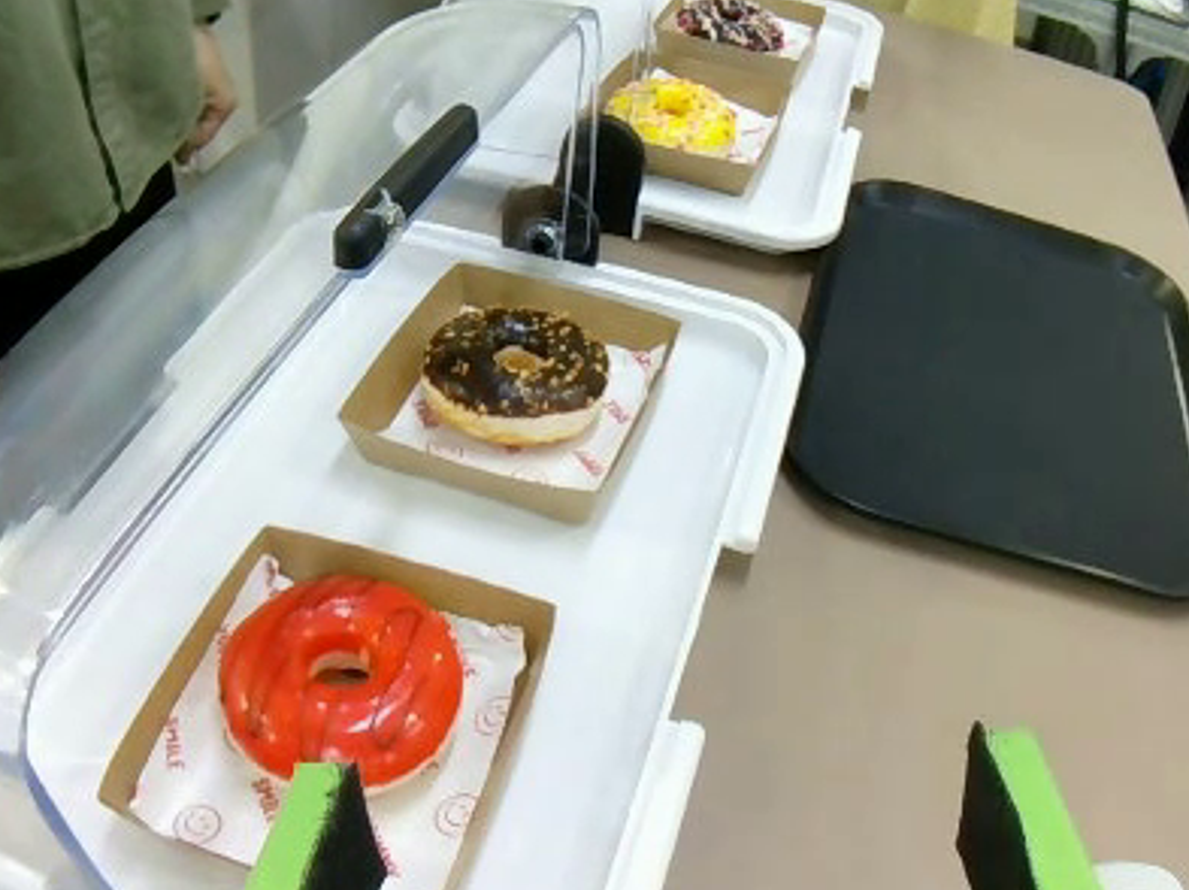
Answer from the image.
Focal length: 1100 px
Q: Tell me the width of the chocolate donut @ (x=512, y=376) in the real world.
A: Maybe 94 millimeters.
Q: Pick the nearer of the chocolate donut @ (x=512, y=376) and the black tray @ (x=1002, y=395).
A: the chocolate donut
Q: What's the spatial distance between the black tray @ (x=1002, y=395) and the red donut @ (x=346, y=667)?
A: Around 451 millimeters.
